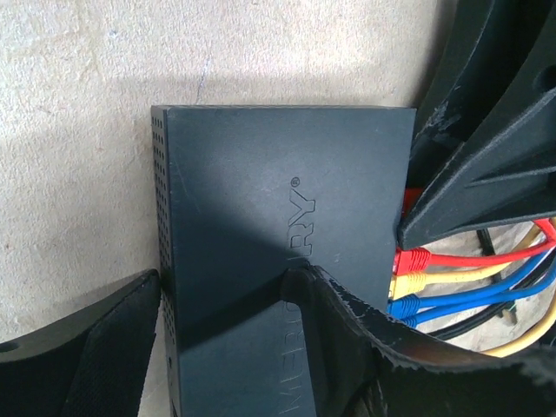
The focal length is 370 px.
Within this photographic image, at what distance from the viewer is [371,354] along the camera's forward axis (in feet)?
0.23

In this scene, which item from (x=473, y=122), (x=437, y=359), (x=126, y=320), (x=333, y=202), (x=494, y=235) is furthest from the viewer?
(x=494, y=235)

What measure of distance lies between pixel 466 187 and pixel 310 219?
7.0 centimetres

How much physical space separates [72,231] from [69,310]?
3.1 centimetres

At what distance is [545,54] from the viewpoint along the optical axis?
0.14m

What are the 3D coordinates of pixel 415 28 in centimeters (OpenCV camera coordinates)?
(6.6, -8.6, 18.2)

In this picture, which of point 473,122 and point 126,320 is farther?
point 473,122

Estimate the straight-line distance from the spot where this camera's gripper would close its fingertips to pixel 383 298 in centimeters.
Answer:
7.3

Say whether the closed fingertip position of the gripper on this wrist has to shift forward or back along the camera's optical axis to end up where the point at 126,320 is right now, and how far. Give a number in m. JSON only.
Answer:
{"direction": "back", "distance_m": 0.049}

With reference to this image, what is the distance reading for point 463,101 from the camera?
16.8 centimetres

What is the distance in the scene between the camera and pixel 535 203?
0.17 meters

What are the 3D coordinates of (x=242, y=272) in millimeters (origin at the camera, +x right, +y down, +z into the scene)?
(-13, 23, 136)

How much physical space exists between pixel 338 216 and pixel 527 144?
0.279ft

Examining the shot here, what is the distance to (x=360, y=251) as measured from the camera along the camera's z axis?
0.16 metres

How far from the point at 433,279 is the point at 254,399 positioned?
0.393 feet

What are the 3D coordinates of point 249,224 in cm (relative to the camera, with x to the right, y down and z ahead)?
(-1.0, 0.6, 13.2)

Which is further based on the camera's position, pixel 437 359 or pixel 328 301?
pixel 328 301

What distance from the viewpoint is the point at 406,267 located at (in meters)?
0.19

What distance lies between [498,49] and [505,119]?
3.6cm

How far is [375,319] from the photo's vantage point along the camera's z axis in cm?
9.4

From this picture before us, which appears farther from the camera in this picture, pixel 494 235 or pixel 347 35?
pixel 494 235

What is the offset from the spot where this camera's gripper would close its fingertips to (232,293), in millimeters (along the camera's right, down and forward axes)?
(0, 6, -11)

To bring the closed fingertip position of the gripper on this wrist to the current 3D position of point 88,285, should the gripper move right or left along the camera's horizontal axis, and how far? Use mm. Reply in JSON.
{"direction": "left", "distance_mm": 53}

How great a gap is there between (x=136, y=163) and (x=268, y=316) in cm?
7.7

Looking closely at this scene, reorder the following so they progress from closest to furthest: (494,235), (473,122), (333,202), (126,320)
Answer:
(126,320) → (333,202) → (473,122) → (494,235)

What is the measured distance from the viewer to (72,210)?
0.406ft

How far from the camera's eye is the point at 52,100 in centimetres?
11.2
